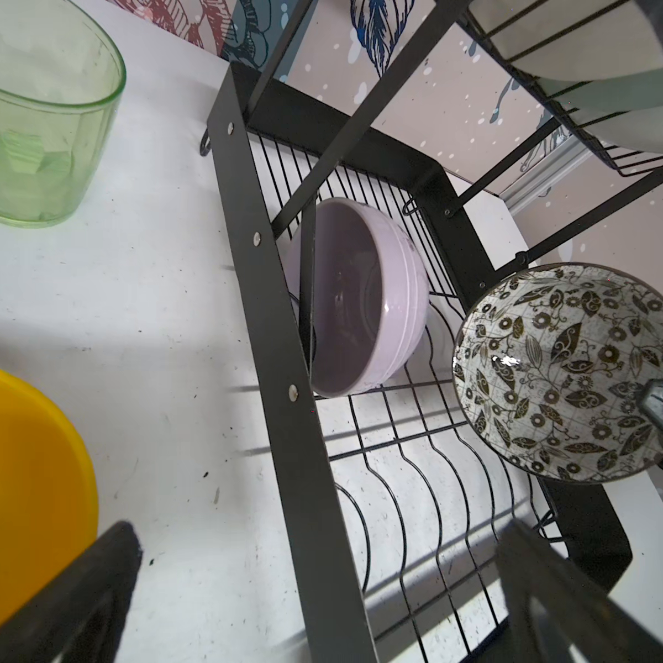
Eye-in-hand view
So in this frame, is the gripper off to the left or the right of the glossy lilac bowl located at 379,266?

left

If the robot picked up the green translucent plastic tumbler, would it need to carry it left or right to reach the glossy lilac bowl located at 379,266?

right

To get the glossy lilac bowl located at 379,266 onto the green translucent plastic tumbler, is the required image direction down or up?

up

